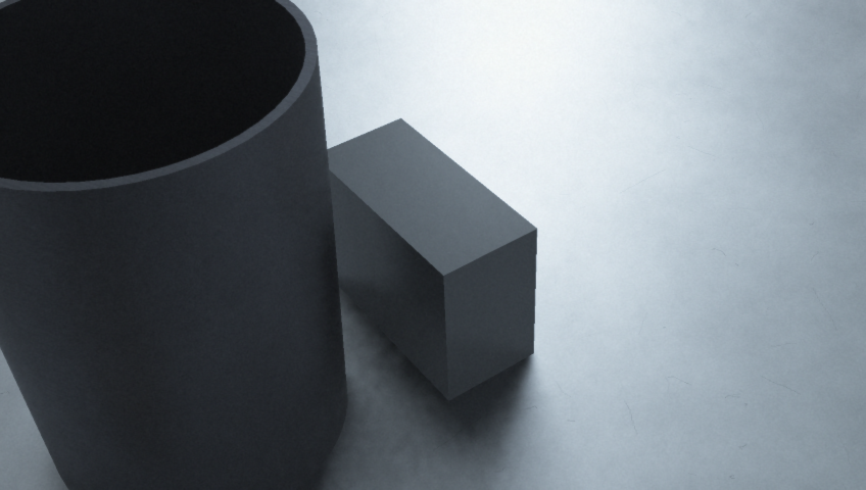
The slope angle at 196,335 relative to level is 88 degrees.
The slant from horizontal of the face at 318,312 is 88 degrees.
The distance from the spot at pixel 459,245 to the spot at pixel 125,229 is 113 mm.
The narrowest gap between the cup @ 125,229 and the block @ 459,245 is 16 mm.
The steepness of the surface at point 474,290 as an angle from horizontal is 90 degrees.
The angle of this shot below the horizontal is 41 degrees.
